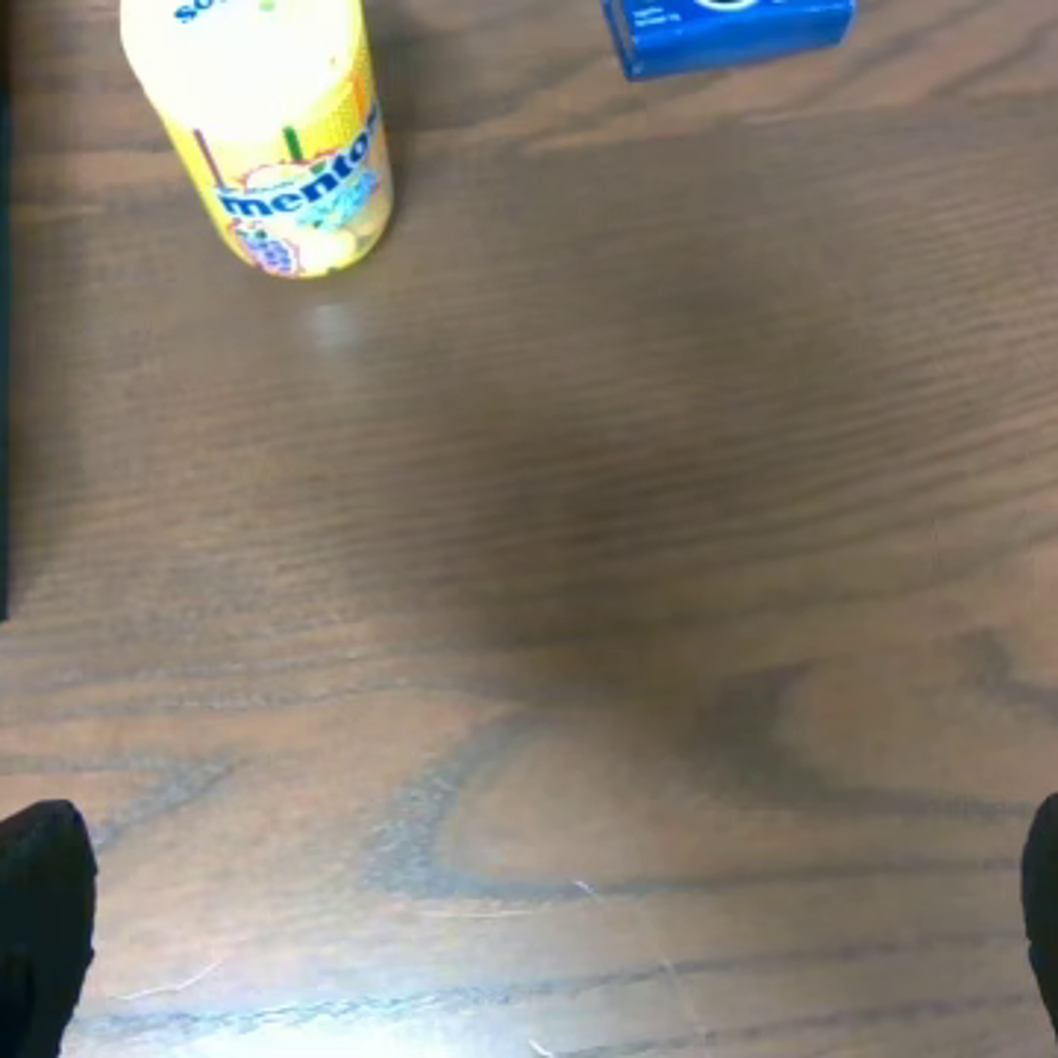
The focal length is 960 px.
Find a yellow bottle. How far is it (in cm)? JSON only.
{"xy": [254, 77], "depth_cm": 21.9}
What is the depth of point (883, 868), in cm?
25.4
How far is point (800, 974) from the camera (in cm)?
24.6
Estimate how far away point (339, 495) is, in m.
0.279
